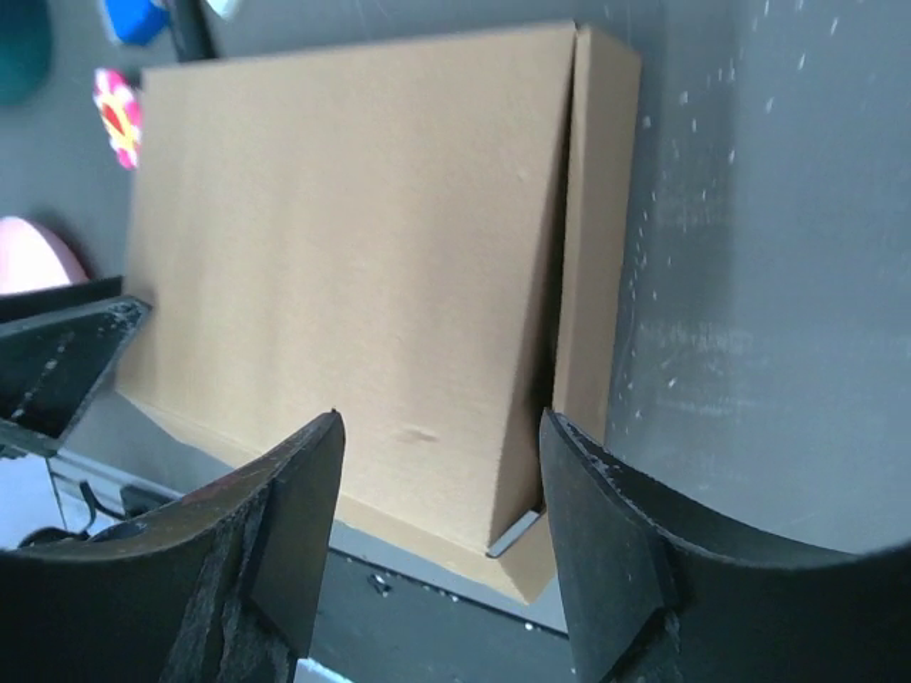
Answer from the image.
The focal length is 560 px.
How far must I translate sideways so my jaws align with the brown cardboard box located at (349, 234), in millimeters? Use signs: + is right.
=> -39
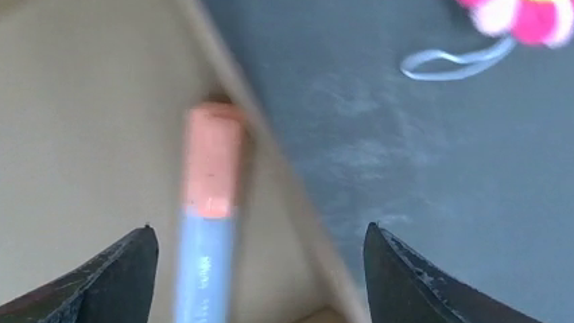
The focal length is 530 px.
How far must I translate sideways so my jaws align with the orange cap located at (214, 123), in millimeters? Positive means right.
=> -19
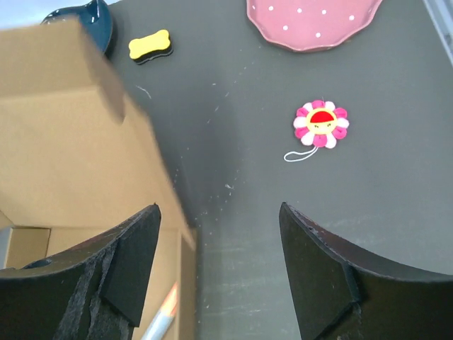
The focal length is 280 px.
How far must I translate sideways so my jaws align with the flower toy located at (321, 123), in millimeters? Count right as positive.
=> 130
